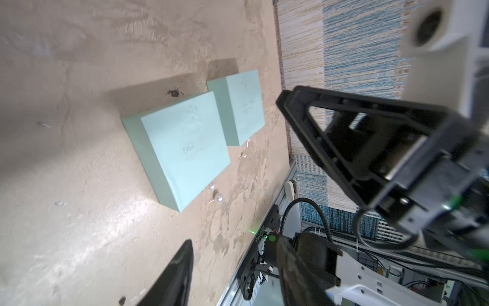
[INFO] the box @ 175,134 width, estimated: 3.7 inches
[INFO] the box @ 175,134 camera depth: 6.2 inches
